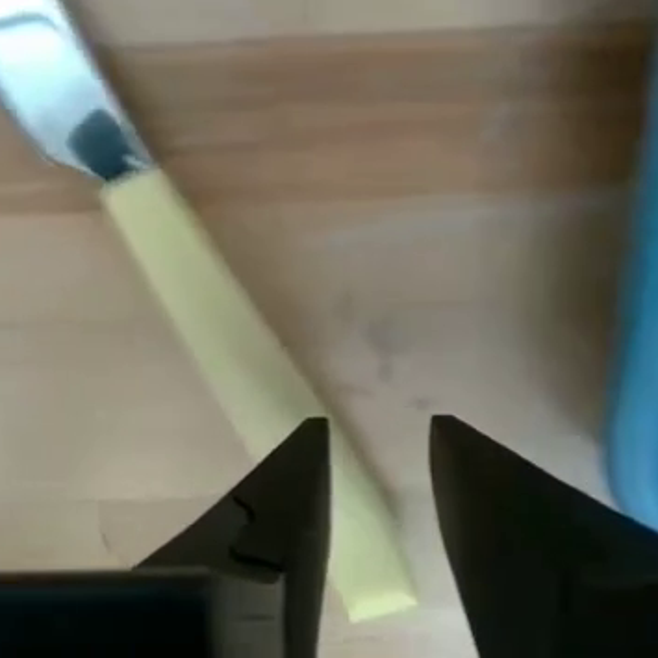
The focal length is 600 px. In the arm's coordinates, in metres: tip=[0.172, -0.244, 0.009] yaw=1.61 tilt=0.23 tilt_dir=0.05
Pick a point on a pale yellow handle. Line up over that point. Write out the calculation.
Pale yellow handle: at (201, 308)
Spot straight below the gripper: (366, 364)
Gap right in the picture ≈ -0.031 m
Gap up in the picture ≈ 0.018 m
Picture right, in the arm's axes = (cos(yaw), sin(yaw)) = (cos(1.61), sin(1.61)) = (-0.039, 0.999)
Picture up, in the arm's axes = (-sin(yaw), cos(yaw)) = (-0.999, -0.039)
Move = gap right × picture right + gap up × picture up = -0.031 × (-0.039, 0.999) + 0.018 × (-0.999, -0.039) = (-0.017, -0.032) m
New position = tip + move = (0.172, -0.244) + (-0.017, -0.032) = (0.155, -0.276) m
Length of the move = √((-0.017)² + (-0.032)²) = 0.036 m
Already lined up (within 0.02 m)? 0.036 ≥ 0.02, so no
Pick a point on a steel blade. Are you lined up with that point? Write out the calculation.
Steel blade: at (25, 65)
Spot straight below the gripper: (366, 364)
Gap right in the picture ≈ -0.056 m
Gap up in the picture ≈ 0.060 m
Picture right, in the arm's axes = (cos(yaw), sin(yaw)) = (cos(1.61), sin(1.61)) = (-0.039, 0.999)
Picture up, in the arm's axes = (-sin(yaw), cos(yaw)) = (-0.999, -0.039)
Move = gap right × picture right + gap up × picture up = -0.056 × (-0.039, 0.999) + 0.060 × (-0.999, -0.039) = (-0.058, -0.058) m
New position = tip + move = (0.172, -0.244) + (-0.058, -0.058) = (0.114, -0.302) m
Length of the move = √((-0.058)² + (-0.058)²) = 0.082 m
Lined up (within 0.02 m)? 0.082 ≥ 0.02, so no
